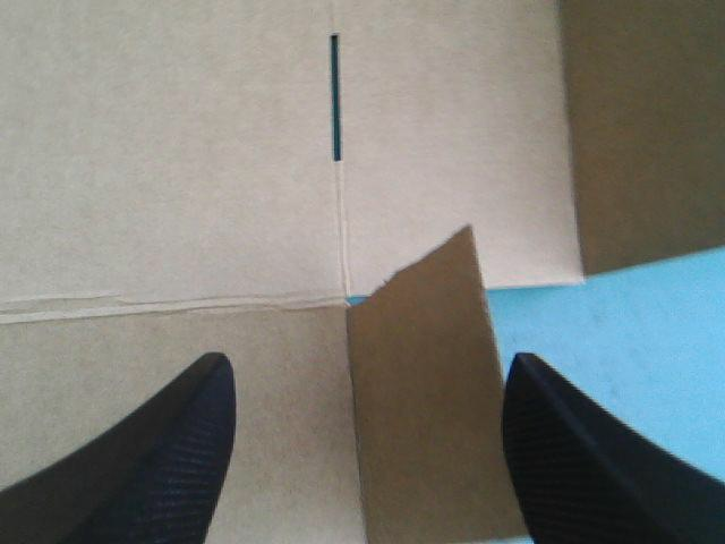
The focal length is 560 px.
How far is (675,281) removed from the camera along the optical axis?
0.857 feet

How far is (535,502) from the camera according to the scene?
0.103 meters

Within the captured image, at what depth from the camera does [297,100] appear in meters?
0.247

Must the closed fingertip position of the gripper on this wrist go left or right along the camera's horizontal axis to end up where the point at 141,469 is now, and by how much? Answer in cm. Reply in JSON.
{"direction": "left", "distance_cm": 3.1}

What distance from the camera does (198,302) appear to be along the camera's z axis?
0.224 m

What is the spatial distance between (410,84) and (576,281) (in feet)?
0.382

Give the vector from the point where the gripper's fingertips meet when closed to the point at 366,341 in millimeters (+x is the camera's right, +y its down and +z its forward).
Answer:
(0, 4, 85)

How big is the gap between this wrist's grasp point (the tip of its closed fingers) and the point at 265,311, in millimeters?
113

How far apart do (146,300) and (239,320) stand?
0.037m

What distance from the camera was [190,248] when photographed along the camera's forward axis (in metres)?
0.228

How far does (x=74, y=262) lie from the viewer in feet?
0.721

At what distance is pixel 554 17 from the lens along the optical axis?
0.278m

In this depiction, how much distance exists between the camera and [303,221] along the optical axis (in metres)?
0.237

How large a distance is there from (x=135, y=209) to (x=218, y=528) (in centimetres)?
12.7

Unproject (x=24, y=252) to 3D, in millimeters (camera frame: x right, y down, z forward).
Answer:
(-130, 3, 218)

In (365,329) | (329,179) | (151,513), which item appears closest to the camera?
(151,513)

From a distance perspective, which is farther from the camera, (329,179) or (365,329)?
(329,179)

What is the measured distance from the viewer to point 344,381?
0.227 m

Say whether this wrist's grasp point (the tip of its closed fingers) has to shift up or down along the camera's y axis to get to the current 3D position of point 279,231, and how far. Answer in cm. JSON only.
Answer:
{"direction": "up", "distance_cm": 3.8}

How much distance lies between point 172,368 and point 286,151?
3.94 inches

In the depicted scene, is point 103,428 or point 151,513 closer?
point 151,513

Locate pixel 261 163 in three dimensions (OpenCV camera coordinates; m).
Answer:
(-0.043, -0.035, 0.239)

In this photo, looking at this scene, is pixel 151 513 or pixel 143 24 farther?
pixel 143 24

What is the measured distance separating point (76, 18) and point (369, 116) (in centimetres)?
13.0

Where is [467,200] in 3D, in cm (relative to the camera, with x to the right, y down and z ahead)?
(4.7, -2.0, 25.1)

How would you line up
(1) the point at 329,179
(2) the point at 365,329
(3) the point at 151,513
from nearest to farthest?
(3) the point at 151,513 < (2) the point at 365,329 < (1) the point at 329,179
